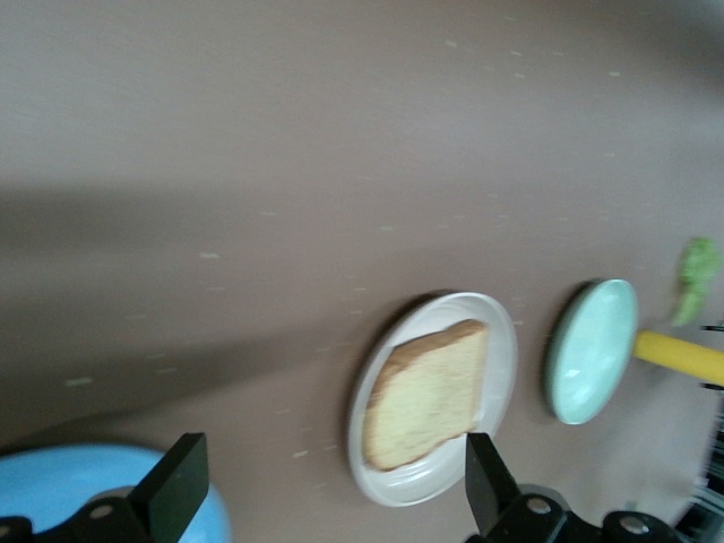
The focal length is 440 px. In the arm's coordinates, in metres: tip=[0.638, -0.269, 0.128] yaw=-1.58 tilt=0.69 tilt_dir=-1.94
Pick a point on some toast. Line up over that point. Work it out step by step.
Toast: at (429, 395)
Spot straight below the gripper: (211, 324)
Gap right in the picture ≈ 0.177 m
Gap up in the picture ≈ -0.115 m
Picture right, in the arm's axes = (cos(yaw), sin(yaw)) = (cos(-1.58), sin(-1.58)) = (-0.009, -1.000)
Picture up, in the arm's axes = (-sin(yaw), cos(yaw)) = (1.000, -0.009)
Move = gap right × picture right + gap up × picture up = 0.177 × (-0.009, -1.000) + (-0.115) × (1.000, -0.009) = (-0.117, -0.176) m
Target = tip + move = (0.638, -0.269) + (-0.117, -0.176) = (0.521, -0.445) m
Distance to move = √((-0.117)² + (-0.176)²) = 0.211 m
Lined up before moving (within 0.02 m)? 0.211 ≥ 0.02, so no
